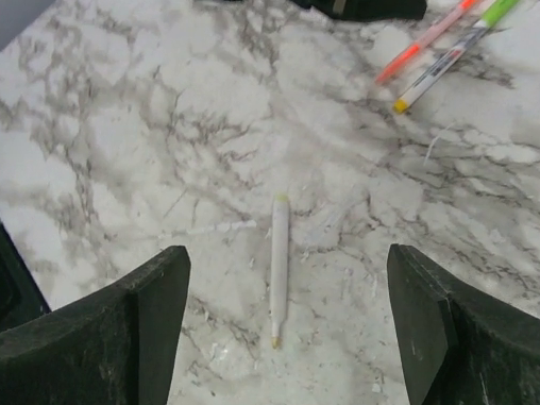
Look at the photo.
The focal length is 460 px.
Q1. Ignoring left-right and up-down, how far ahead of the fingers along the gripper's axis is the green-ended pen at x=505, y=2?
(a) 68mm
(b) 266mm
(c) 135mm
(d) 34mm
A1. (b)

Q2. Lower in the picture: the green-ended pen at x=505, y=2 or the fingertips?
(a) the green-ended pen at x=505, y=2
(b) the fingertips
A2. (b)

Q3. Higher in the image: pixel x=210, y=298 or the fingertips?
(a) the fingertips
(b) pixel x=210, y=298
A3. (a)

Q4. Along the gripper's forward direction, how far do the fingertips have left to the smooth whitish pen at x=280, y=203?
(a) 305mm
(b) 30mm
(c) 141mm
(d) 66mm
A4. (c)

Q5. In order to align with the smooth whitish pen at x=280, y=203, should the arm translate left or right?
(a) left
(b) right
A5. (a)

